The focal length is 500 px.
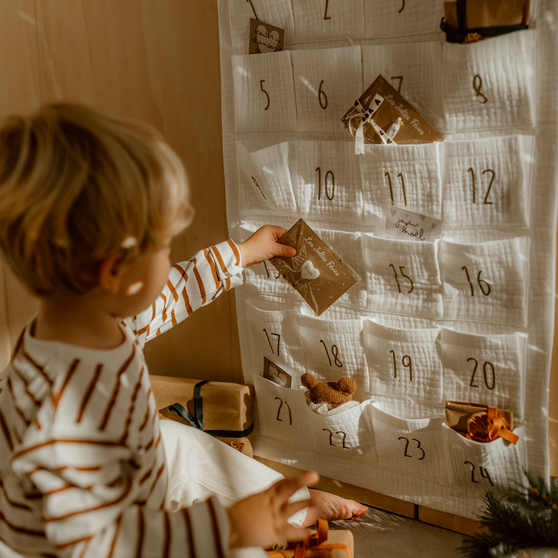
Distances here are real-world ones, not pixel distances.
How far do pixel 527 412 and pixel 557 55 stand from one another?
54cm

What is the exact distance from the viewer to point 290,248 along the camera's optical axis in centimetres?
93

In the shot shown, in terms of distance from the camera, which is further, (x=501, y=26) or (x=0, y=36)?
(x=0, y=36)

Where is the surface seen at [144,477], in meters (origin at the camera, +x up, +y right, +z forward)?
(-0.25, -0.17, 0.63)

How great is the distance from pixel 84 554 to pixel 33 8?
1145mm

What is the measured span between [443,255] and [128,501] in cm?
58

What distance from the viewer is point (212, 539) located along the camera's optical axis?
0.55 m

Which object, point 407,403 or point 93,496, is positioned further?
point 407,403

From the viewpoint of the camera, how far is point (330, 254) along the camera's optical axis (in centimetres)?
90

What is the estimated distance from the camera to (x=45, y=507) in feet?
1.74

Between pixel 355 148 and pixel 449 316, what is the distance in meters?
0.32

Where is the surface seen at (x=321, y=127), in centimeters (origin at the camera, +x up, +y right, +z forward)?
(27, 8, 88)

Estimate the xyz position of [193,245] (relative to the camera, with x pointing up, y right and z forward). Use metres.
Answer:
(0.07, -0.19, 1.11)

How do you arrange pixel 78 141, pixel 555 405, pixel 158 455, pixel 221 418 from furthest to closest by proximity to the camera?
pixel 221 418 → pixel 555 405 → pixel 158 455 → pixel 78 141

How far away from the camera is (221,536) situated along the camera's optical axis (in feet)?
1.82

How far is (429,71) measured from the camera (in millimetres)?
762

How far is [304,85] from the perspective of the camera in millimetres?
865

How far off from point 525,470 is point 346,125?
0.64 m

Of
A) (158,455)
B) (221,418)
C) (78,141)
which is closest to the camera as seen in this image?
(78,141)

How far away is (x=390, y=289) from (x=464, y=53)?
0.39 m

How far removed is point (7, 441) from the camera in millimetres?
614

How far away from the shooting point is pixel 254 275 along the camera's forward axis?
1017 millimetres

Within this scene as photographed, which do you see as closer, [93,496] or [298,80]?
[93,496]
